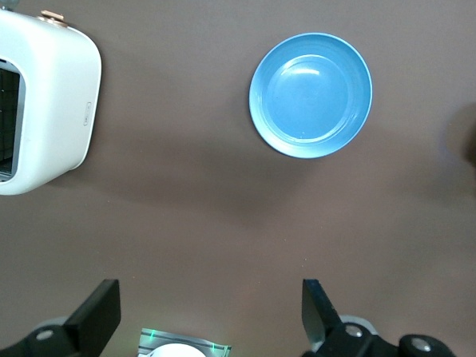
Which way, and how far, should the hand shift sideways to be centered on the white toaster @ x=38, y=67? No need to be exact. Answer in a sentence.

It's 21 centimeters to the left.

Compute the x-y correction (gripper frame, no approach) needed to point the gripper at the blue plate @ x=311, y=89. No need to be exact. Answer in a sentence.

It's 14 centimeters to the right and 16 centimeters up.

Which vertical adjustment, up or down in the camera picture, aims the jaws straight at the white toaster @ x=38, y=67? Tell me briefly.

Up from the camera's view.

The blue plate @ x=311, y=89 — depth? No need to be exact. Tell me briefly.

Roughly 51 centimeters.

